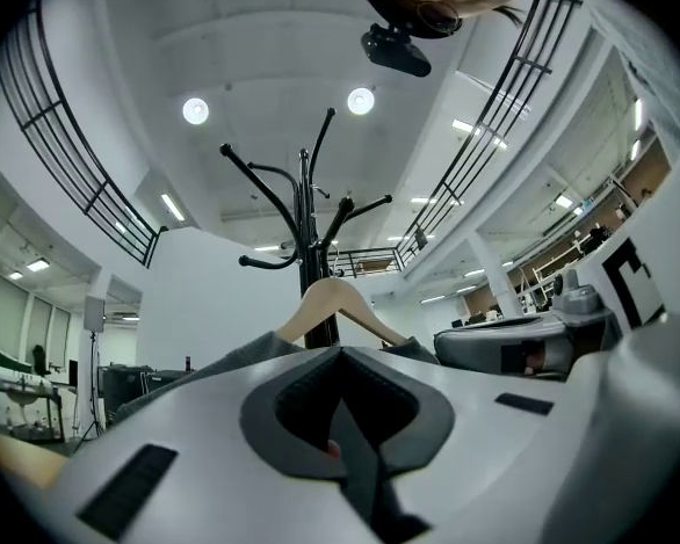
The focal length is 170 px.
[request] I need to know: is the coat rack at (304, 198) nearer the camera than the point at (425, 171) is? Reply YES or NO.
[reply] YES
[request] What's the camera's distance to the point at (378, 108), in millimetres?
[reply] Estimated at 3114 millimetres.
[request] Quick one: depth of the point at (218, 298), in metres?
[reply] Somewhere near 2.105 metres.
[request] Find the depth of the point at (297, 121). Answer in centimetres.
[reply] 318.8 centimetres, roughly.
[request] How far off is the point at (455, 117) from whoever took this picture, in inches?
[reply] Around 121.1 inches.
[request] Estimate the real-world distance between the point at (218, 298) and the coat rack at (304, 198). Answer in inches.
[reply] 94.7 inches
